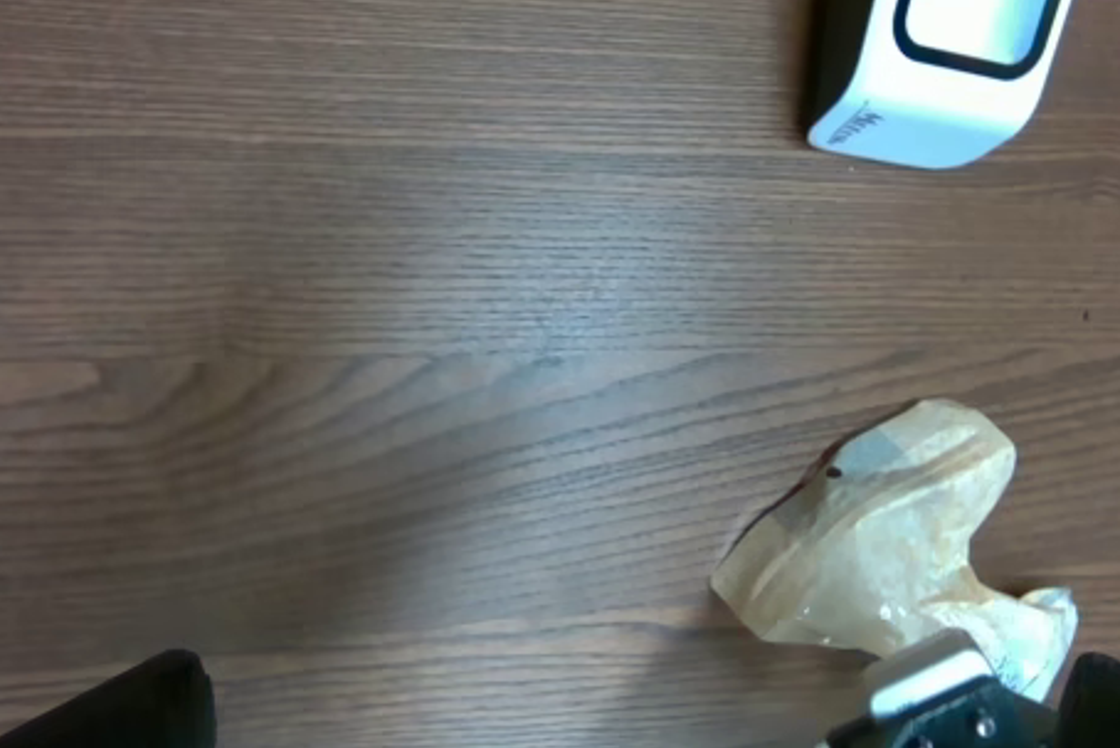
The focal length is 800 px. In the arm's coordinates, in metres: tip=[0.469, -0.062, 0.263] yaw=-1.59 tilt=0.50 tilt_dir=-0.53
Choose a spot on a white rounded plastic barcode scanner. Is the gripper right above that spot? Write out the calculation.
White rounded plastic barcode scanner: pixel (941, 33)
Going straight down, the gripper lands at: (463, 472)
Offset right in the image ≈ 0.184 m
Offset up in the image ≈ 0.186 m
Image right, in the arm's axes = (cos(yaw), sin(yaw)) = (cos(-1.59), sin(-1.59)) = (-0.019, -1.000)
Image up, in the arm's axes = (-sin(yaw), cos(yaw)) = (1.000, -0.019)
Move = offset right × image right + offset up × image up = 0.184 × (-0.019, -1.000) + 0.186 × (1.000, -0.019) = (0.183, -0.188) m
Target = tip + move = (0.469, -0.062) + (0.183, -0.188) = (0.652, -0.250) m
Distance to move = √(0.183² + (-0.188)²) = 0.262 m
Lined up (within 0.02 m)? 0.262 ≥ 0.02, so no
